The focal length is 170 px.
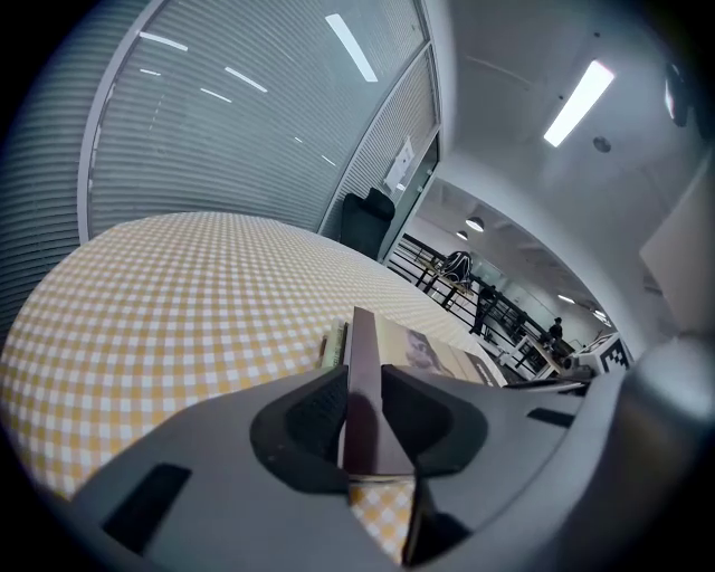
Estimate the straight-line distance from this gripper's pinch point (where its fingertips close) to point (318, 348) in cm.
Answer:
11.5

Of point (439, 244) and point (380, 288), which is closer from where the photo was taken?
point (380, 288)

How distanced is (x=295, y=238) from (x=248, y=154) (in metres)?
0.369

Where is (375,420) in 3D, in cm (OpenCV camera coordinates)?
(1.1, 8.9, 9.3)

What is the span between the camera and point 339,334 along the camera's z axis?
0.204 meters

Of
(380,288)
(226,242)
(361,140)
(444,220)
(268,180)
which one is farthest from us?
(444,220)

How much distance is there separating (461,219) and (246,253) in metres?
4.585

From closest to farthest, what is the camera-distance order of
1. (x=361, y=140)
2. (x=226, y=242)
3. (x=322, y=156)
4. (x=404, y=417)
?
(x=404, y=417) → (x=226, y=242) → (x=322, y=156) → (x=361, y=140)

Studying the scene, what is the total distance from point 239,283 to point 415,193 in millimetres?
2920

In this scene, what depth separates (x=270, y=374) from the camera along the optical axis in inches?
5.62

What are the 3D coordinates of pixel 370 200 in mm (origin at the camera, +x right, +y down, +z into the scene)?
(75, -574, 1065)

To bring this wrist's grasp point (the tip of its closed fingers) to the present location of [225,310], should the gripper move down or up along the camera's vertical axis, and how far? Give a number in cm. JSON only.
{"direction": "up", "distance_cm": 2.3}

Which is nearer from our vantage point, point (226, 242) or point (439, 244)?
point (226, 242)

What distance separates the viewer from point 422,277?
296.1 centimetres

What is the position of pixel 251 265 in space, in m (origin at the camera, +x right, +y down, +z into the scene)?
(-0.202, -0.038, 0.285)

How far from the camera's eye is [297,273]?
0.344 metres

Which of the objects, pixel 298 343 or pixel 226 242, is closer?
pixel 298 343

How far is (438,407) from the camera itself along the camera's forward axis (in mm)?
58

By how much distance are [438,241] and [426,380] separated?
4.605 meters

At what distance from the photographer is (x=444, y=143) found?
1.840 meters

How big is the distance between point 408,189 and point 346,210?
197.0 centimetres

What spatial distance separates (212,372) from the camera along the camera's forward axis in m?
0.113

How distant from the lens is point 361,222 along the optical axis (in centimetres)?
115.0

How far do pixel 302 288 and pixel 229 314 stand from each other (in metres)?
0.143

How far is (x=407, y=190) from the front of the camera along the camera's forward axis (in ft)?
8.065

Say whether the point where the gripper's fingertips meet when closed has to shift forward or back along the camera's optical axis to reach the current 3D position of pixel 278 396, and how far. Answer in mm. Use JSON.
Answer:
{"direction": "back", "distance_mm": 48}

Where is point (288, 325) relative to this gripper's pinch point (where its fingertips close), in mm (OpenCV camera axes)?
(-102, 0, 102)
